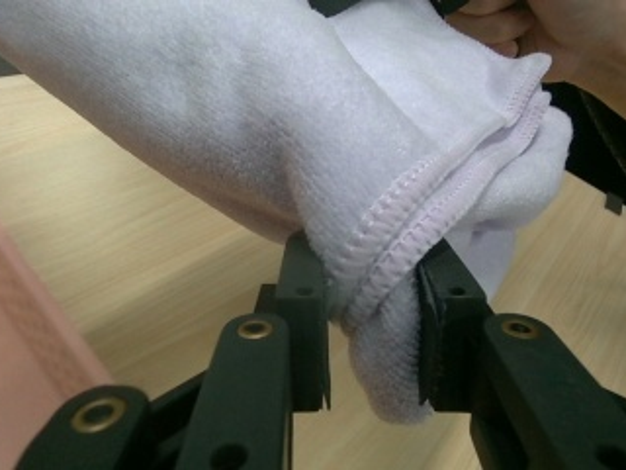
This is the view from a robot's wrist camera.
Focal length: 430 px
How much more distant from the viewpoint is pixel [355, 431] than pixel [288, 30]?
a: 157 mm b: 263 mm c: 442 mm
a
i need the depth for pixel [106, 341]
a: 256 mm b: 429 mm
a
Now determine: the hem located at [398, 259] or pixel [61, 167], which is farther from the camera?
a: pixel [61, 167] b: the hem located at [398, 259]
a
